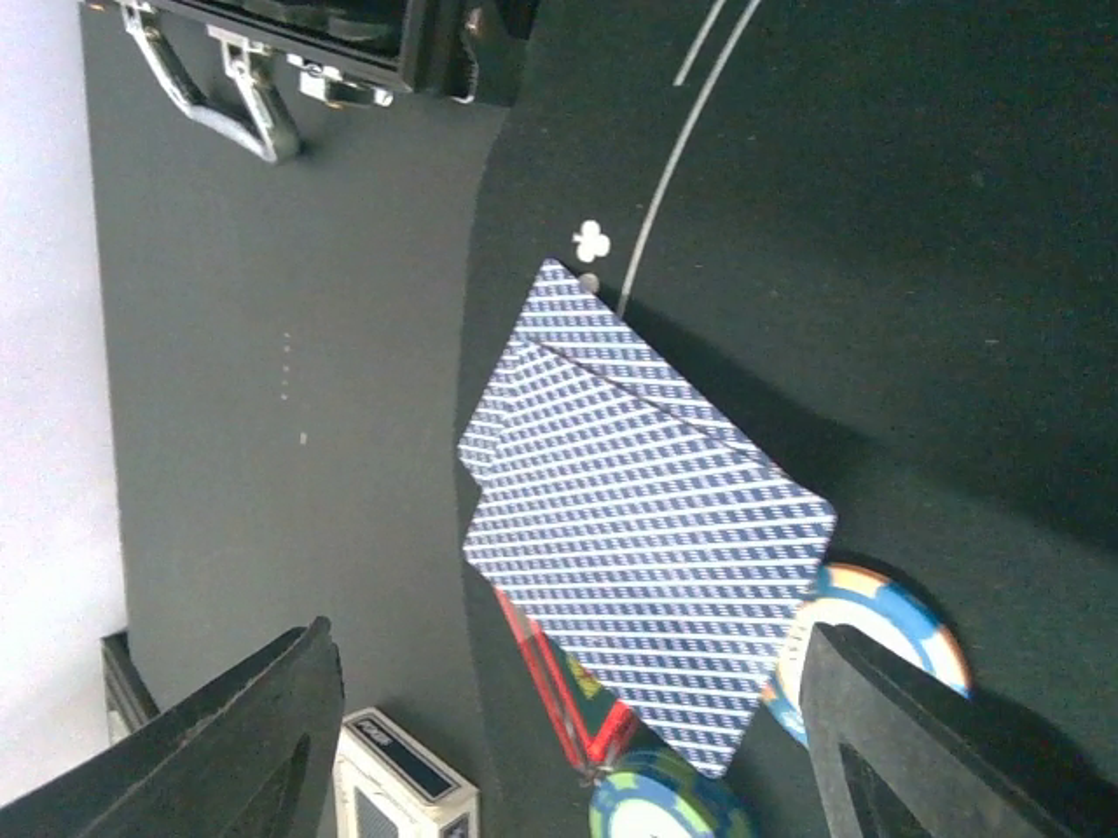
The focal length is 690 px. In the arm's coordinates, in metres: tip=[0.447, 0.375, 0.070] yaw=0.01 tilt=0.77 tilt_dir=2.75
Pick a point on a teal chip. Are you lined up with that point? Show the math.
Teal chip: pixel (673, 807)
Where the gripper would land if lowered straight down: (731, 565)
Gap right in the image ≈ -0.011 m
Gap up in the image ≈ -0.057 m
Image right, in the arm's axes = (cos(yaw), sin(yaw)) = (cos(0.01), sin(0.01)) = (1.000, 0.010)
Image up, in the arm's axes = (-sin(yaw), cos(yaw)) = (-0.010, 1.000)
Move = gap right · image right + gap up · image up = -0.011 · (1.000, 0.010) + (-0.057) · (-0.010, 1.000) = (-0.010, -0.057) m
New position = tip + move = (0.447, 0.375) + (-0.010, -0.057) = (0.437, 0.318) m
Distance to move = √((-0.010)² + (-0.057)²) = 0.058 m
Lined up (within 0.02 m)? 0.058 ≥ 0.02, so no
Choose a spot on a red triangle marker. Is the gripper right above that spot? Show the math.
Red triangle marker: pixel (566, 692)
Where the gripper would land if lowered straight down: (731, 565)
Gap right in the image ≈ -0.048 m
Gap up in the image ≈ -0.049 m
Image right, in the arm's axes = (cos(yaw), sin(yaw)) = (cos(0.01), sin(0.01)) = (1.000, 0.010)
Image up, in the arm's axes = (-sin(yaw), cos(yaw)) = (-0.010, 1.000)
Move = gap right · image right + gap up · image up = -0.048 · (1.000, 0.010) + (-0.049) · (-0.010, 1.000) = (-0.048, -0.049) m
New position = tip + move = (0.447, 0.375) + (-0.048, -0.049) = (0.399, 0.326) m
Distance to move = √((-0.048)² + (-0.049)²) = 0.069 m
Lined up (within 0.02 m)? 0.069 ≥ 0.02, so no
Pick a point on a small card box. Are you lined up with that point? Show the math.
Small card box: pixel (402, 777)
Where the gripper would land if lowered straight down: (731, 565)
Gap right in the image ≈ -0.120 m
Gap up in the image ≈ -0.109 m
Image right, in the arm's axes = (cos(yaw), sin(yaw)) = (cos(0.01), sin(0.01)) = (1.000, 0.010)
Image up, in the arm's axes = (-sin(yaw), cos(yaw)) = (-0.010, 1.000)
Move = gap right · image right + gap up · image up = -0.120 · (1.000, 0.010) + (-0.109) · (-0.010, 1.000) = (-0.119, -0.110) m
New position = tip + move = (0.447, 0.375) + (-0.119, -0.110) = (0.328, 0.265) m
Distance to move = √((-0.119)² + (-0.110)²) = 0.162 m
Lined up (within 0.02 m)? 0.162 ≥ 0.02, so no
